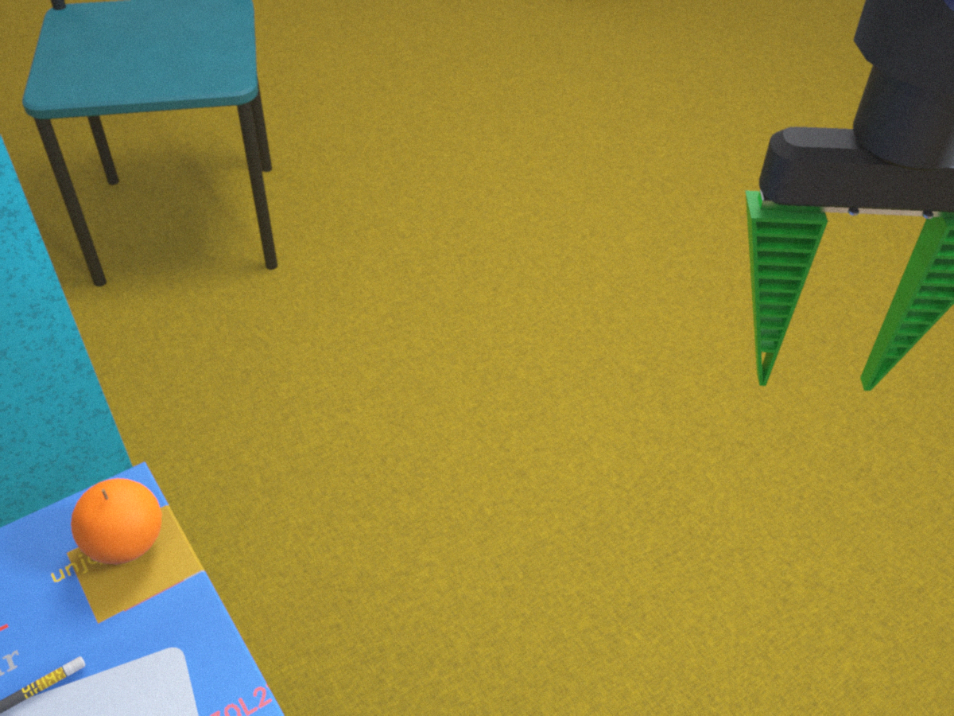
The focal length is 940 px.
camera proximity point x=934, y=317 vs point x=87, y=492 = Point x=934, y=317.
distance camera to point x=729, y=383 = 196.3 cm.
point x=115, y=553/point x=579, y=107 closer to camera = Point x=115, y=553.
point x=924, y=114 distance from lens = 38.5 cm.
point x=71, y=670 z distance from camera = 64.1 cm.
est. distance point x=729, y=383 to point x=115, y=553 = 151.1 cm.
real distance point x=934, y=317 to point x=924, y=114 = 14.0 cm.
